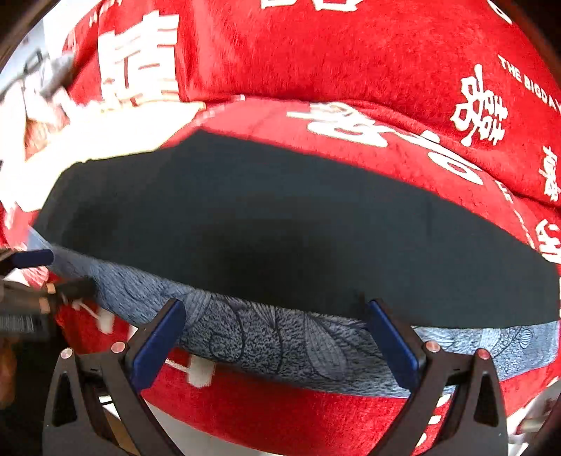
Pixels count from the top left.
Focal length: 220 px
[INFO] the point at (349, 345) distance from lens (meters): 0.099
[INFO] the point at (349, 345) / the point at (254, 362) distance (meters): 0.052
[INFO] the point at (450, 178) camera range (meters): 0.218
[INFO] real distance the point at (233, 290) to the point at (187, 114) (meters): 0.401
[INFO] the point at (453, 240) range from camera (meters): 0.127
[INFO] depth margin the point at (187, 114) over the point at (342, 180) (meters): 0.198
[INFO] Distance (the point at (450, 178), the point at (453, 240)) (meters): 0.160
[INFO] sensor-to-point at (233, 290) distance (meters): 0.117
